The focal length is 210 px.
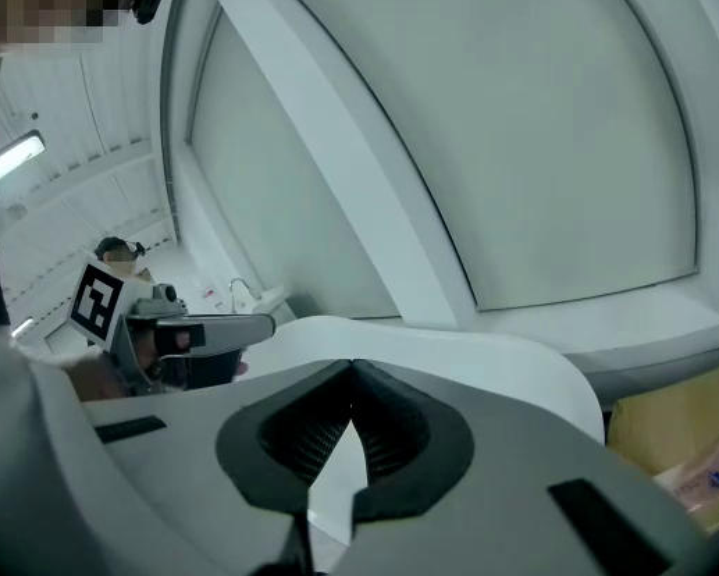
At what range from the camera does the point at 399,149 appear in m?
0.588

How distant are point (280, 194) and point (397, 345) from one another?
3.348 ft

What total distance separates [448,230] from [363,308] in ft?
2.221

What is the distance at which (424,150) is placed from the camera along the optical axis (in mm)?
574

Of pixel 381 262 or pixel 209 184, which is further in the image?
pixel 209 184

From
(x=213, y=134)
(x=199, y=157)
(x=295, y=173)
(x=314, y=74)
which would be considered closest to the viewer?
(x=314, y=74)

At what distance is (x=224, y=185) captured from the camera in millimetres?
1491

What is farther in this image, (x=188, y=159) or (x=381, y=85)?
(x=188, y=159)

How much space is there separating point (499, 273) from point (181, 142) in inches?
115.95

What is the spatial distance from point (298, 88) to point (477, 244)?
79.9cm

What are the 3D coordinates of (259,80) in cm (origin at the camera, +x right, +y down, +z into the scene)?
(-50.3, -102.9, 68.4)

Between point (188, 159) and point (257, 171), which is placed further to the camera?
point (188, 159)

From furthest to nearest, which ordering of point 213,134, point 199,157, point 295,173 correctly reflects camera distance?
point 199,157 → point 213,134 → point 295,173

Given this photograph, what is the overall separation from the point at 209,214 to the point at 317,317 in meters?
1.636

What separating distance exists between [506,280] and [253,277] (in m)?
2.088

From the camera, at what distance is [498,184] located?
0.512 meters

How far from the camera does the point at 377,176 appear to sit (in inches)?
21.08

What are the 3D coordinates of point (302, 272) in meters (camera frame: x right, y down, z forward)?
(-0.397, -0.107, 1.426)

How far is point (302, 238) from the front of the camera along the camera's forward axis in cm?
120.6

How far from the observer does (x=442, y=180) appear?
60.2 centimetres

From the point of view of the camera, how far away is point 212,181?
161.5cm

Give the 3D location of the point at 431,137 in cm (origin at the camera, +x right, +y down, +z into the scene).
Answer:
(23.1, -46.2, 53.5)

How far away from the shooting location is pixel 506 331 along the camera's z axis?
66.4 centimetres
